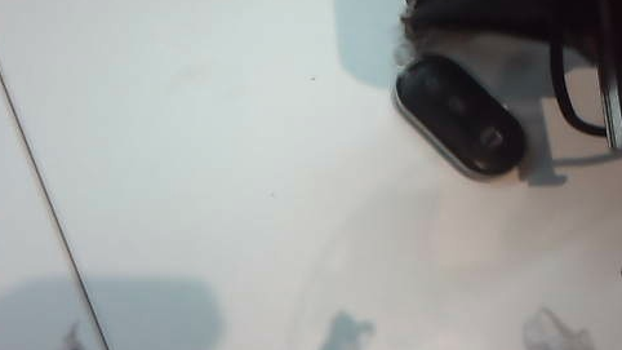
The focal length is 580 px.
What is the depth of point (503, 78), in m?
0.291
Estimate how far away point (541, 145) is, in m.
0.281
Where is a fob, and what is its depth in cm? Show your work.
Location: (440, 98)
Opposite edges: (409, 66), (511, 168)
Apparent span = √((511 - 409)² + (168 - 66)²) = 144 px
Real span ≈ 6.7 cm
Depth = focal length × real span / apparent span = 580 × 6.7 / 144 = 27.0 cm
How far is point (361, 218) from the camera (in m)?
0.256
